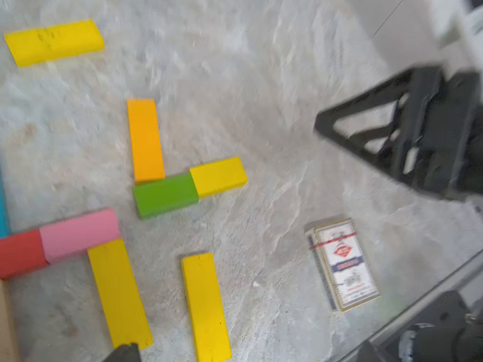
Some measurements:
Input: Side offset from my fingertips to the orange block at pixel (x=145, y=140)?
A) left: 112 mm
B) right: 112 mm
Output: A
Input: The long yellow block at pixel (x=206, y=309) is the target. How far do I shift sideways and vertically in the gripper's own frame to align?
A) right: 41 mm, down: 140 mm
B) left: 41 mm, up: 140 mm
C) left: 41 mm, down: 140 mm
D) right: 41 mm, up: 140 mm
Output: C
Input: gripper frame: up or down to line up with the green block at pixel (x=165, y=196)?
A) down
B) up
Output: A
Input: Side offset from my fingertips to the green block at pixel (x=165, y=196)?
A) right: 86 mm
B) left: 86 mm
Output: B
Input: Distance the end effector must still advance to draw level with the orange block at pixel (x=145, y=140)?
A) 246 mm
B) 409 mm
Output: A
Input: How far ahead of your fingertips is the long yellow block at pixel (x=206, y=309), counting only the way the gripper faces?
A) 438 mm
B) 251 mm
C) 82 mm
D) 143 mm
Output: D
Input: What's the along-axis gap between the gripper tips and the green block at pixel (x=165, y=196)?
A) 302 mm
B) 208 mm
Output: B
